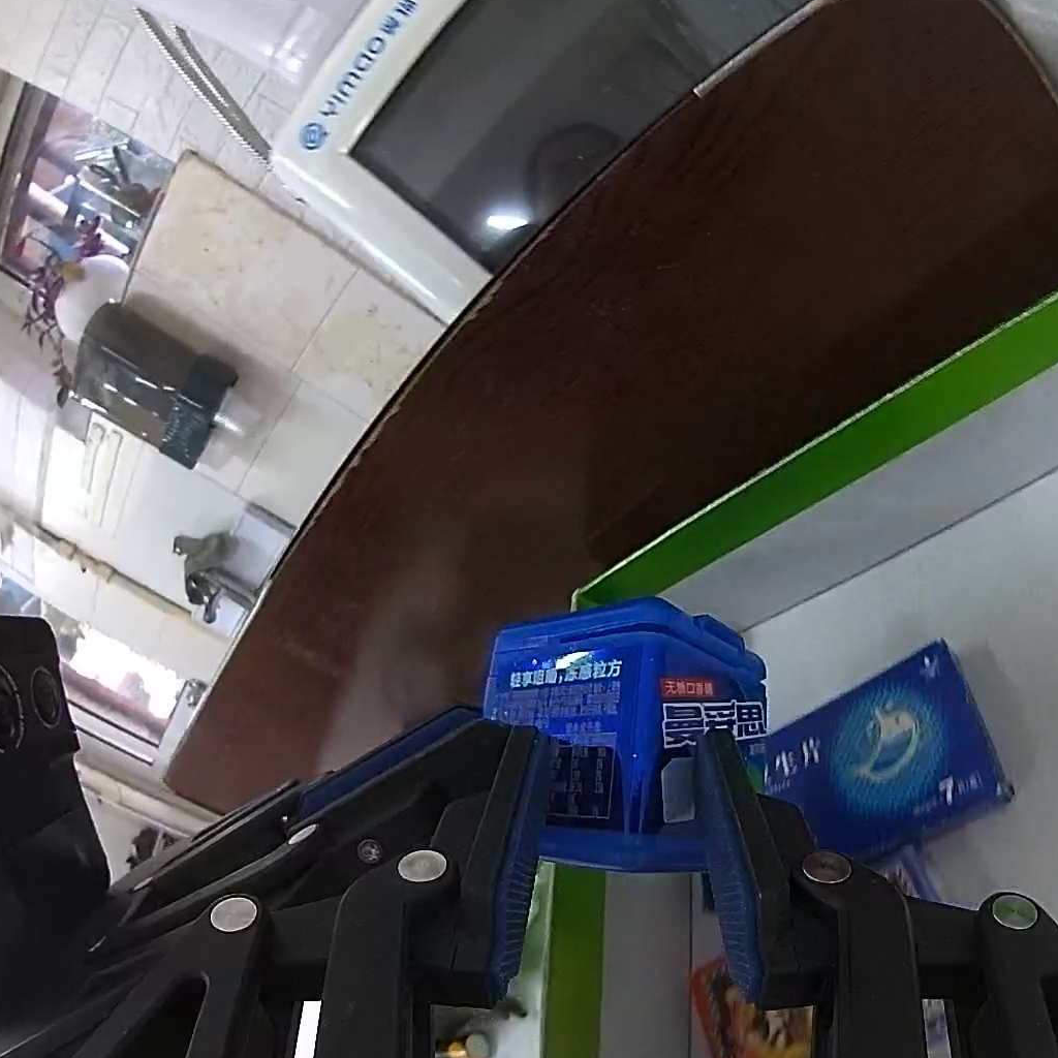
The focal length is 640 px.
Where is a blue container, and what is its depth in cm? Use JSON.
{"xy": [630, 681], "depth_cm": 12.0}
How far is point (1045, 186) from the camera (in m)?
0.129
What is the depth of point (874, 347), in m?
0.179
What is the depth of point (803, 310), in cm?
17.2
